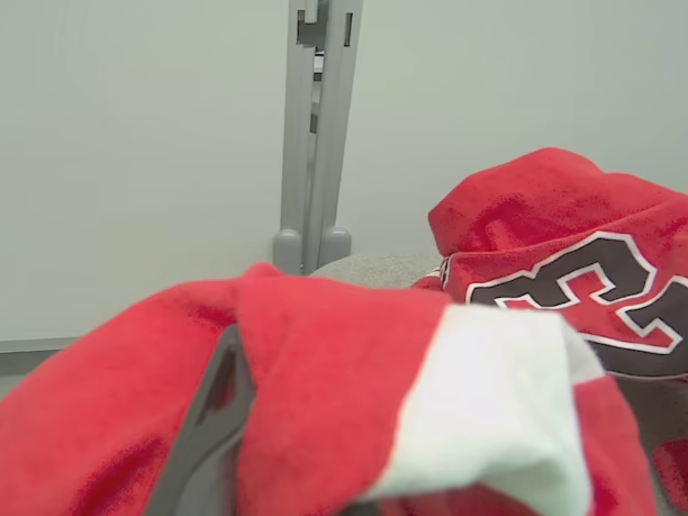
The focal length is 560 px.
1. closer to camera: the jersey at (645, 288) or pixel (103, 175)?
the jersey at (645, 288)
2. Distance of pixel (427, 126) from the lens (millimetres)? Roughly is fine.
about 703 millimetres
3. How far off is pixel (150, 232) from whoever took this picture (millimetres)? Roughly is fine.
about 669 millimetres
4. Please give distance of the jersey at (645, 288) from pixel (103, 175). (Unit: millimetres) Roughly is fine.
about 557 millimetres
